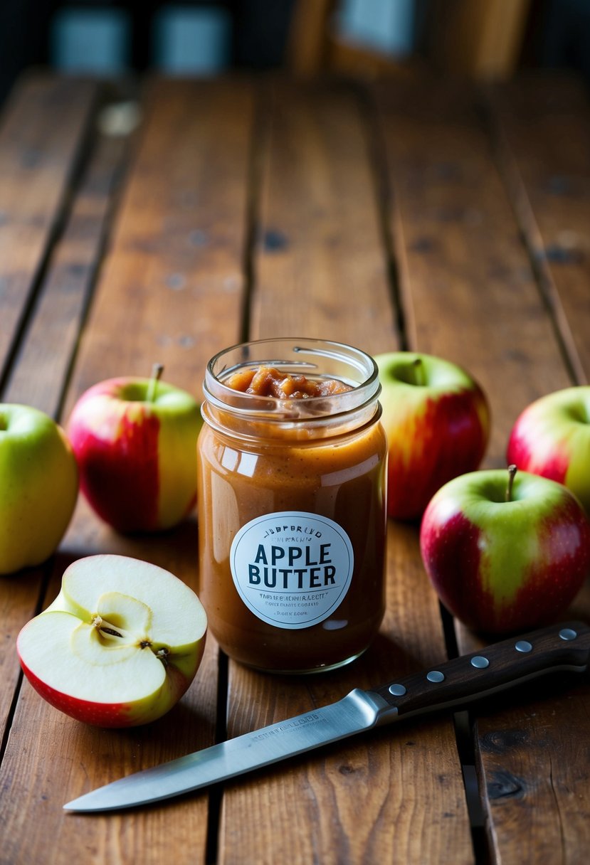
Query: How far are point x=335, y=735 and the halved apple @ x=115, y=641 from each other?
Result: Close to 3.8 in.
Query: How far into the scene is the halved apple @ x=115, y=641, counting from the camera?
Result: About 24.5 in from the camera.
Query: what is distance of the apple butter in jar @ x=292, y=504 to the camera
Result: Somewhere near 24.7 in.
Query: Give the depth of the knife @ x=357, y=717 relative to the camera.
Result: 24.5 in, roughly.
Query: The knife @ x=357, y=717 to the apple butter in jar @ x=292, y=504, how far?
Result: The distance is about 3.6 in.
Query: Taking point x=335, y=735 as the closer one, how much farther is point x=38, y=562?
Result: by 4.6 in
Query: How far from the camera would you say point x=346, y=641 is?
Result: About 26.0 in from the camera.
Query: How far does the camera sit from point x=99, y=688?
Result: Point x=99, y=688 sits about 23.9 in away.
